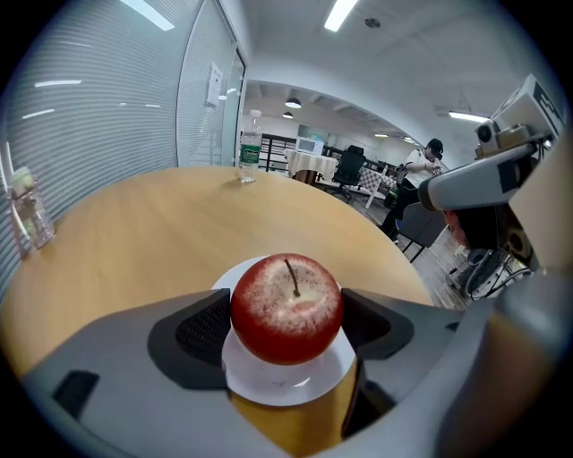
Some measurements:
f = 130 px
Of the spot at x=375, y=142 and the spot at x=277, y=194, the more remote from the camera is the spot at x=375, y=142.
The distance between the lens and the spot at x=283, y=188 is 0.44 m.
In this image, the depth of the spot at x=290, y=187 is roughly 0.46 m.
distance from the spot at x=261, y=267 to the spot at x=375, y=142 is roughly 6.37 m
Checking the spot at x=261, y=267 against the spot at x=309, y=212, the one with less depth is the spot at x=261, y=267.
From where the picture was taken, the spot at x=343, y=169 is about 2.59 m away.
The 3D distance between the spot at x=290, y=187 and the spot at x=283, y=188 comes to 0.04 m.
